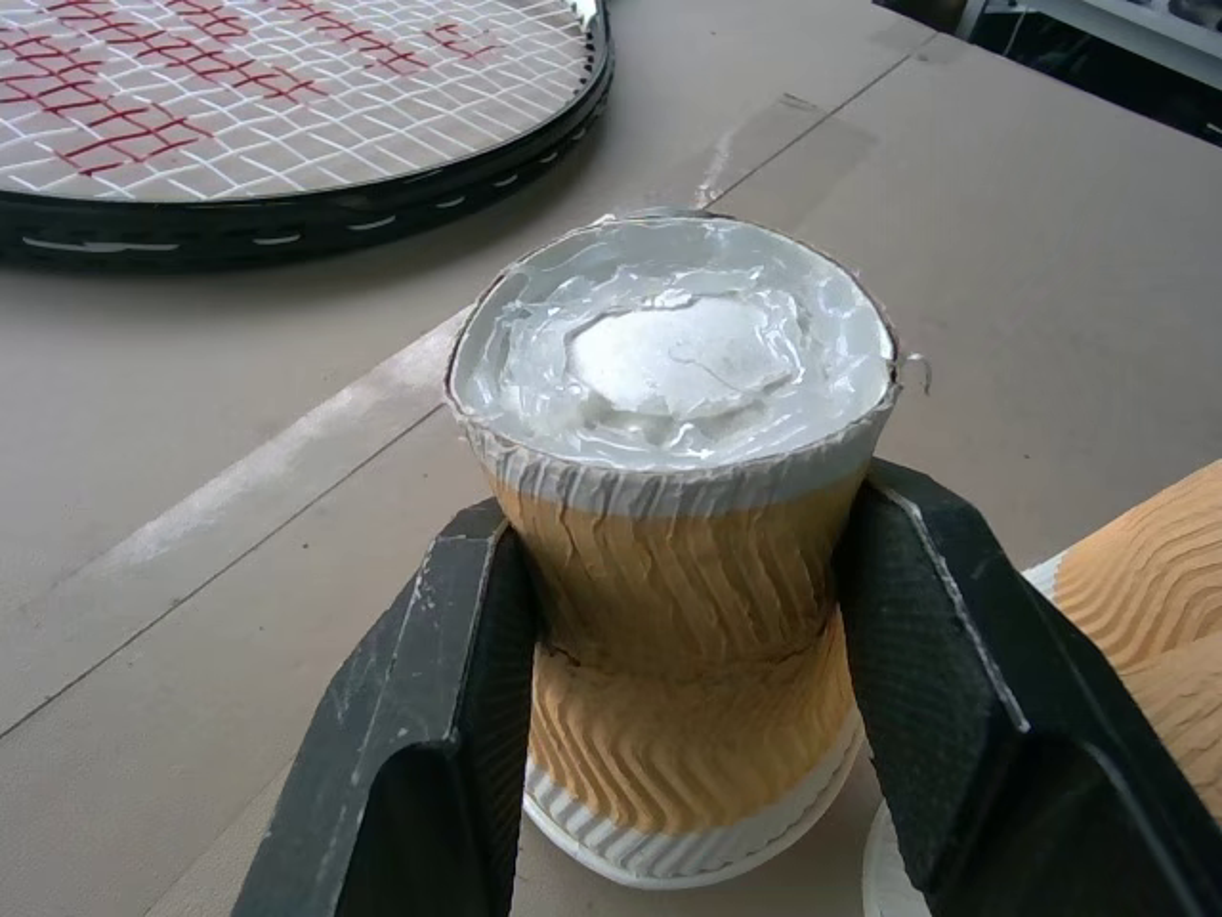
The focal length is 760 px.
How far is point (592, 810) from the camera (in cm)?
10.4
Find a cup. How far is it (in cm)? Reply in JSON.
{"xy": [678, 595], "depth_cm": 7.8}
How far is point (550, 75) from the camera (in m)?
0.330
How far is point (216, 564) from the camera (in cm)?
16.0
